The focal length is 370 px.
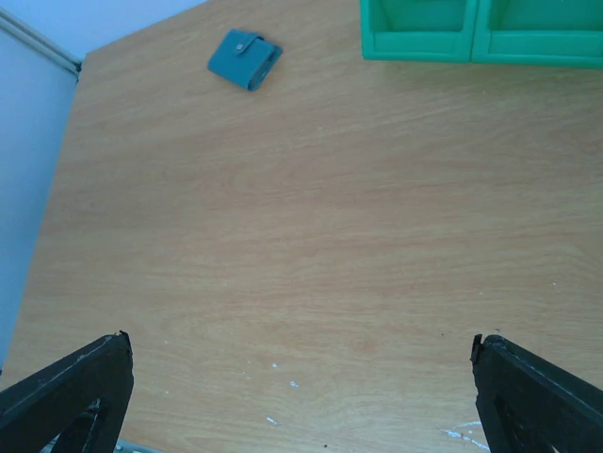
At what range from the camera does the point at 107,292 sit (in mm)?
561

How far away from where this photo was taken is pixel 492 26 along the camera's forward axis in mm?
353

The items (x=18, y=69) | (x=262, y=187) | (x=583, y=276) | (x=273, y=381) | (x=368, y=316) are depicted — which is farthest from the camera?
(x=18, y=69)

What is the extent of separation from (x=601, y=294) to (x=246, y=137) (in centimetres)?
42.7

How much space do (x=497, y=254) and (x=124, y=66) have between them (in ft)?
2.38

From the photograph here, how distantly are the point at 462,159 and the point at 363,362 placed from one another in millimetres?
227

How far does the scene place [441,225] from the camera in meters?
0.37

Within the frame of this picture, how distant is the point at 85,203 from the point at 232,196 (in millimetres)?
326

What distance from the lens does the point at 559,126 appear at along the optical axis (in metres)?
0.34

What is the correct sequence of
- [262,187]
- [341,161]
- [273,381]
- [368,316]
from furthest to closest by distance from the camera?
[262,187]
[341,161]
[273,381]
[368,316]

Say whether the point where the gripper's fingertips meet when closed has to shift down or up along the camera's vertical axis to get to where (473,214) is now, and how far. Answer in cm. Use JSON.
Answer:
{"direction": "up", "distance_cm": 4.3}

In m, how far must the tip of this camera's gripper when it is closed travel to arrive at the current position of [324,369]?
0.31

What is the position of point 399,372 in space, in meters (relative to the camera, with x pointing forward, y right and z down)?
(0.348, 0.096, 0.140)

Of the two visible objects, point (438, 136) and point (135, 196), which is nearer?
point (438, 136)

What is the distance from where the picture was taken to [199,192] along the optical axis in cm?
53.0

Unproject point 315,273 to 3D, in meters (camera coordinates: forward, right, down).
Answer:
(0.416, 0.018, 0.055)

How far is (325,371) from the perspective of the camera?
380 mm

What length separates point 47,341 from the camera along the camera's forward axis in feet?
1.95

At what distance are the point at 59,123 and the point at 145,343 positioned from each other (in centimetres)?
58.3

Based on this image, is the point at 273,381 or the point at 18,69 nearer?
the point at 273,381

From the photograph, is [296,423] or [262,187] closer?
[296,423]

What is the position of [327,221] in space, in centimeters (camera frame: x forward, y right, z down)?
(42.6, 3.3, -0.3)

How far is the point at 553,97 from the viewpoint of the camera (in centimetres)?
35.3

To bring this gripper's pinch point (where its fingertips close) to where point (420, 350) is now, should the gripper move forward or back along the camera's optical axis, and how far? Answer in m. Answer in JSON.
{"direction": "forward", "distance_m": 0.250}

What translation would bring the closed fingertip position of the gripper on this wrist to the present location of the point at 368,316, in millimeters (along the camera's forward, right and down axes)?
(280, 70, 60)

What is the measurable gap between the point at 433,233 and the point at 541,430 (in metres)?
0.31

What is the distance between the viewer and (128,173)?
617mm
